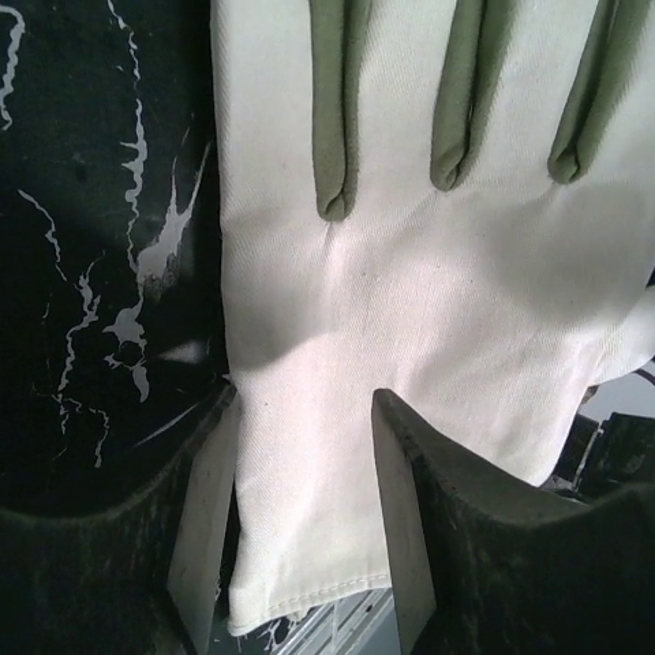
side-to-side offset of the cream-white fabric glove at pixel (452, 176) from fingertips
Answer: Right 4.2 cm
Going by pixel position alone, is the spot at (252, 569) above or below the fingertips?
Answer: Below
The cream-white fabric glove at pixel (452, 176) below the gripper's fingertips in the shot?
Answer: No
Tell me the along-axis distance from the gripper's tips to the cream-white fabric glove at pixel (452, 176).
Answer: 5.3 cm
